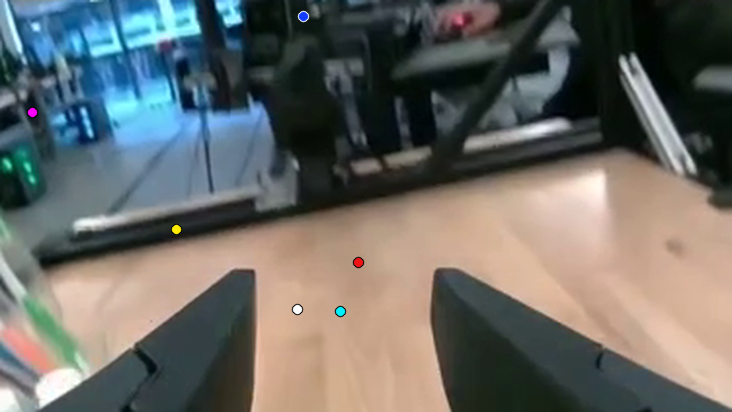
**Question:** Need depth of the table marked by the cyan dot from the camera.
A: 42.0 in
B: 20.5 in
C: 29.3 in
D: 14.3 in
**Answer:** B

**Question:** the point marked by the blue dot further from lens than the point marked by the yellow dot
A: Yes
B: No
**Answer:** B

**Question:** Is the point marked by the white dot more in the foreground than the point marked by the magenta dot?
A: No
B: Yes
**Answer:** B

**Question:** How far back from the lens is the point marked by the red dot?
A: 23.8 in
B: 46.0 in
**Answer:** A

